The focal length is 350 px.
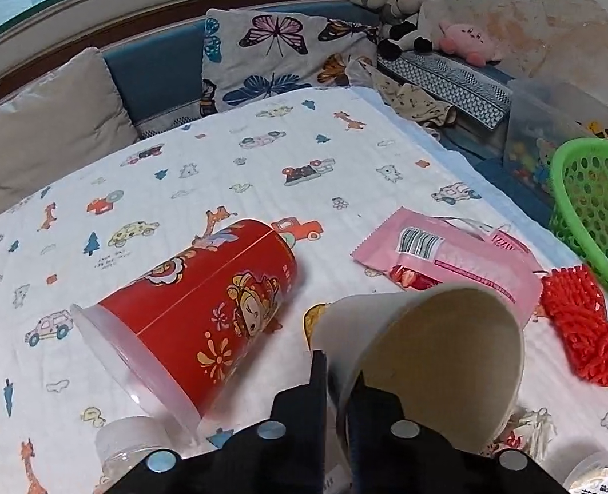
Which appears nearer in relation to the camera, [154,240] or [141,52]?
[154,240]

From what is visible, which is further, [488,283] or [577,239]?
[577,239]

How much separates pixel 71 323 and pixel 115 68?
3.251 feet

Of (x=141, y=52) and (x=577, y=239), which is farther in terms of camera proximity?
(x=141, y=52)

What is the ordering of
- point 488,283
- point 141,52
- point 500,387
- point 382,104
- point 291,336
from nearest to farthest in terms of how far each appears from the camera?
point 500,387 → point 488,283 → point 291,336 → point 382,104 → point 141,52

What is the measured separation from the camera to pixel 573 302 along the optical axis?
0.186m

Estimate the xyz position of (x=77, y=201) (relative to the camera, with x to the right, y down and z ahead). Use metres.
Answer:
(-0.263, -0.057, 0.346)

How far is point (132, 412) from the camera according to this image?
181mm

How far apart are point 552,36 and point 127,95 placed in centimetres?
131.4

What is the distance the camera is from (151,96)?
0.978 meters

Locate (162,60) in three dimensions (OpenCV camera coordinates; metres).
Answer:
(-0.451, -0.590, 0.937)

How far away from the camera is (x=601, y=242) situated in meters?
0.381

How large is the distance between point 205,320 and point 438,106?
41.30 inches

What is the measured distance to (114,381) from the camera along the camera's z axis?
0.643ft

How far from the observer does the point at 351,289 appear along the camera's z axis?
235 millimetres

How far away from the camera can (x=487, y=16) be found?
901mm

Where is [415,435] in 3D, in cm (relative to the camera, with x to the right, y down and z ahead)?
(2.5, 4.3, 7.0)

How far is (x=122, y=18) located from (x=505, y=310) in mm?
1707

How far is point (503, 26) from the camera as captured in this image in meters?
0.866

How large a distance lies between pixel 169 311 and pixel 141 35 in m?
1.244

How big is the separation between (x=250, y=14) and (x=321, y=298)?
1048 millimetres

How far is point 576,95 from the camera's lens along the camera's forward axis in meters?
0.731

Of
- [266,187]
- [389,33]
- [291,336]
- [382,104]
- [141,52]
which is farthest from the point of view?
[389,33]
